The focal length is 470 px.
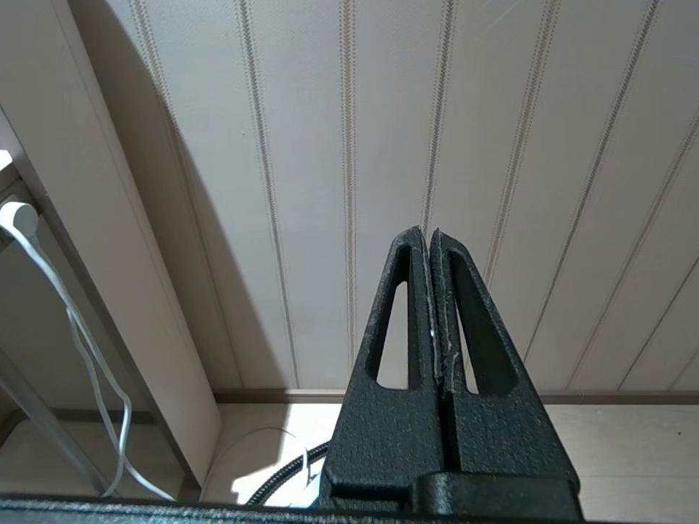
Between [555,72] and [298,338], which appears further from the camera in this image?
[298,338]

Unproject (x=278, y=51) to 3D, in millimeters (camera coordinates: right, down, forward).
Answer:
(-86, -260, 591)

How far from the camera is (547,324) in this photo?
85.1 centimetres

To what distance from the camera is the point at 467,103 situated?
1.976ft

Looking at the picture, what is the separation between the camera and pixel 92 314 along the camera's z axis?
61.5 cm

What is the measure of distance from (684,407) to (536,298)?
1.515 feet

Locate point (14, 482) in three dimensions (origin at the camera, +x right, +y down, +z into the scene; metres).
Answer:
(-0.666, 0.440, 0.987)

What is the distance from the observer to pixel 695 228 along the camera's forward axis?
0.68 m

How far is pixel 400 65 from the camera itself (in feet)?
1.91

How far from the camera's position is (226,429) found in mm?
1056

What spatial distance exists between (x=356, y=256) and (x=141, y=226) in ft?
1.08

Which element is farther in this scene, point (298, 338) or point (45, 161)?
point (298, 338)

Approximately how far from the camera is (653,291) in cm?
77.0

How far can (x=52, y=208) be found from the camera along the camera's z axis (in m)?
0.51

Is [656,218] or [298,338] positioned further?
[298,338]

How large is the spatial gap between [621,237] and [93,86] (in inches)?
30.08

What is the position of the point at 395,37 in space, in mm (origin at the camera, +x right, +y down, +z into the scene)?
(55, -269, 562)

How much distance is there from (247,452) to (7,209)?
0.72 meters

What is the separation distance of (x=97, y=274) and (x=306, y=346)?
46.7cm

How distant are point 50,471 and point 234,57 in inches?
35.46

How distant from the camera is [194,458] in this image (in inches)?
36.15
